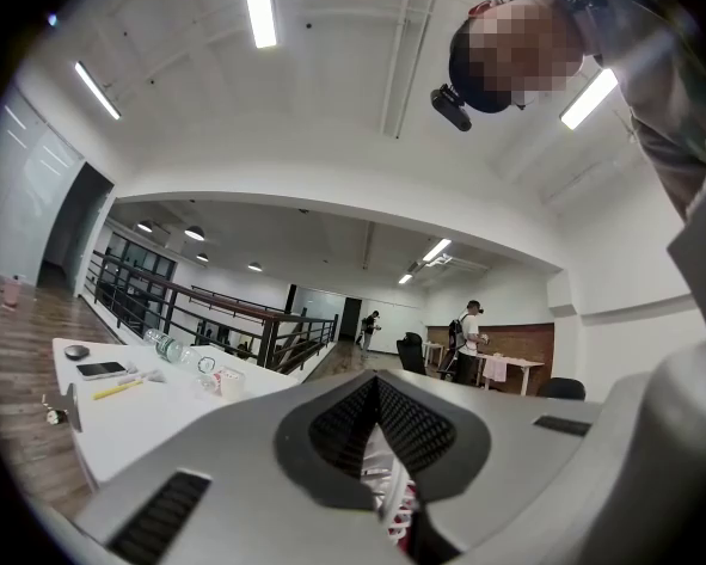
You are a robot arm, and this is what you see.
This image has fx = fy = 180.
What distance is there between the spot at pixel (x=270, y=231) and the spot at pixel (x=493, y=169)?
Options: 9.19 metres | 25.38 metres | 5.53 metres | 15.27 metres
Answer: 5.53 metres
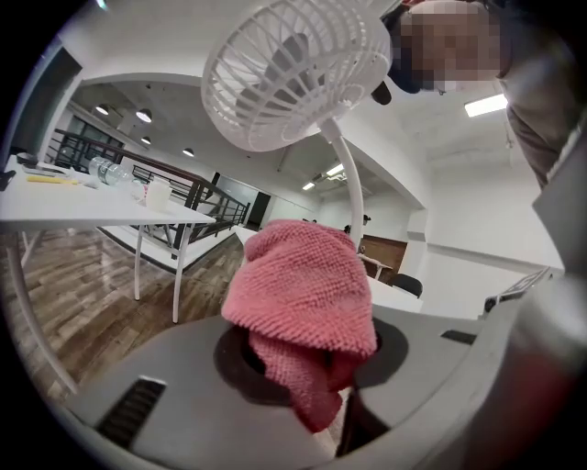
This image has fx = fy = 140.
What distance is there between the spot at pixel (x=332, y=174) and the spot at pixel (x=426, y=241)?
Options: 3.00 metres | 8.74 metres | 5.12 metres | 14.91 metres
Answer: 3.00 metres
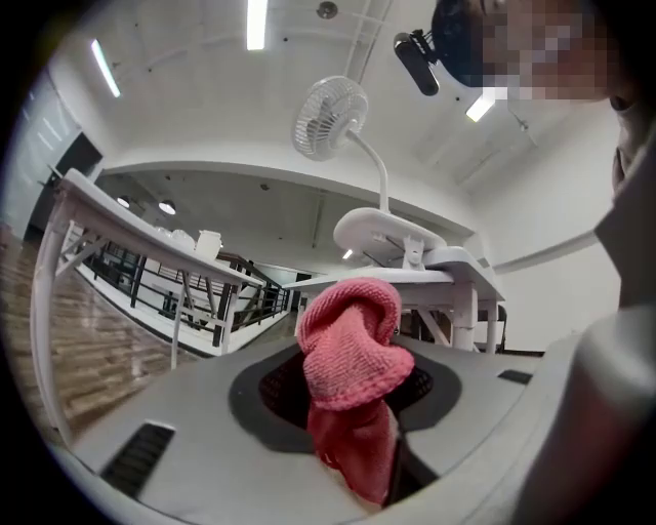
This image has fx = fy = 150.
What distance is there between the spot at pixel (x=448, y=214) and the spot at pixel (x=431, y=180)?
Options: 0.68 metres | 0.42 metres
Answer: 0.68 metres
